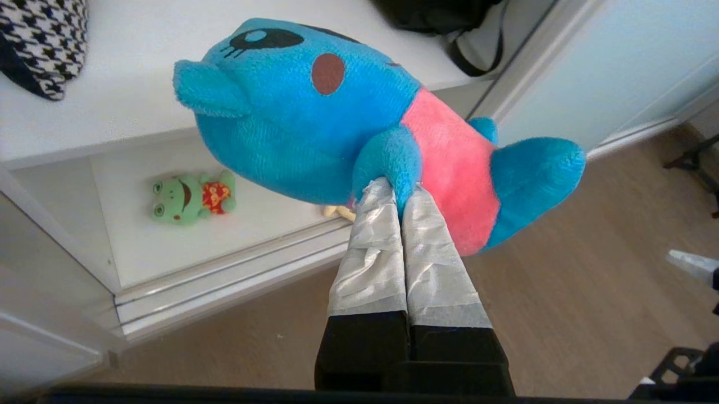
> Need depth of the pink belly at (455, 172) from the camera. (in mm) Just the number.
156
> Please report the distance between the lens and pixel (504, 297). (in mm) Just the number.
1105
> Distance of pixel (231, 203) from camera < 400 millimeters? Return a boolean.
false
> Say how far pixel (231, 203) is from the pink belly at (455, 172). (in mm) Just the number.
795
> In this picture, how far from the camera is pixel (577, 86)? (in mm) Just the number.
711
